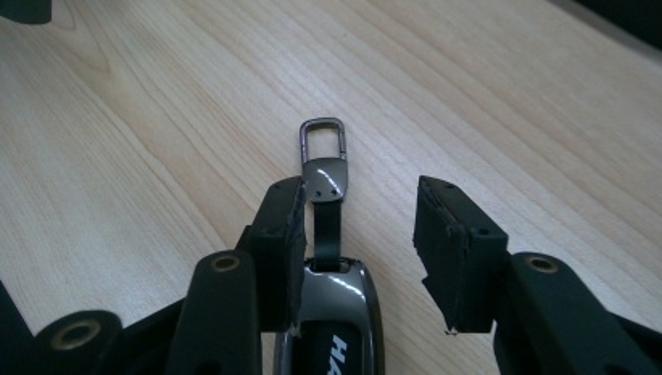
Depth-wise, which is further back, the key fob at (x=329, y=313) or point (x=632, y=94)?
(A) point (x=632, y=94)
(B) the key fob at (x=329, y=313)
A
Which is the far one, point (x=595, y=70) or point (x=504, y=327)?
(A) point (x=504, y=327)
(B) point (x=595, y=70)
B
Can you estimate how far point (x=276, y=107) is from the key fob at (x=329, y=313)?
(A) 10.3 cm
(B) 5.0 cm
A
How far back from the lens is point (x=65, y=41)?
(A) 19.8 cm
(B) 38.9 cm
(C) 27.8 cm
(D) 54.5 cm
A
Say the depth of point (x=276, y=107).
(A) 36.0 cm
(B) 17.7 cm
B
